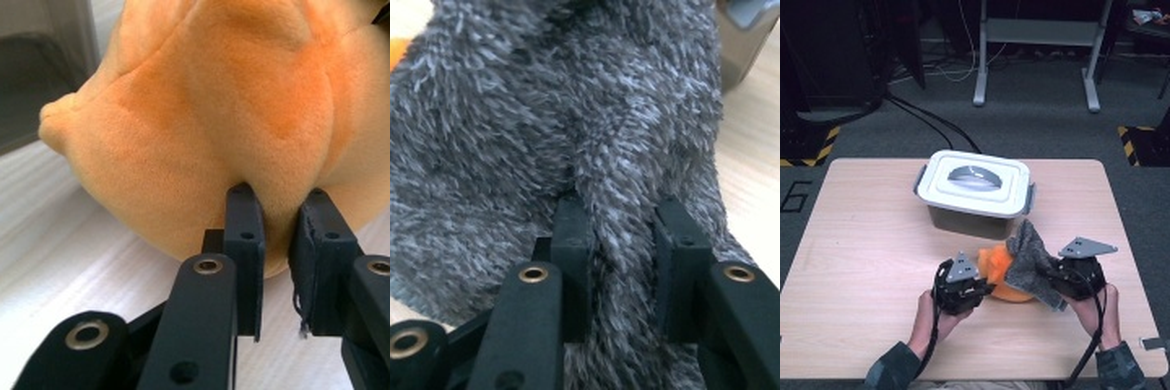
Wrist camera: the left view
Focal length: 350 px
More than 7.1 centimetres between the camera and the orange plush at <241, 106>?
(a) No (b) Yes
(b)
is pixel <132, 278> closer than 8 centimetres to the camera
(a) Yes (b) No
(b)
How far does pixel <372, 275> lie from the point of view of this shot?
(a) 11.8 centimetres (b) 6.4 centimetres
(b)
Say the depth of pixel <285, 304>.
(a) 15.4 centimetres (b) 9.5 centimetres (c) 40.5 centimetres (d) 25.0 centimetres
(a)
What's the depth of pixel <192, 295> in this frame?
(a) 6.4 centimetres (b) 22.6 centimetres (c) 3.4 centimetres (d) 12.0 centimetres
(a)
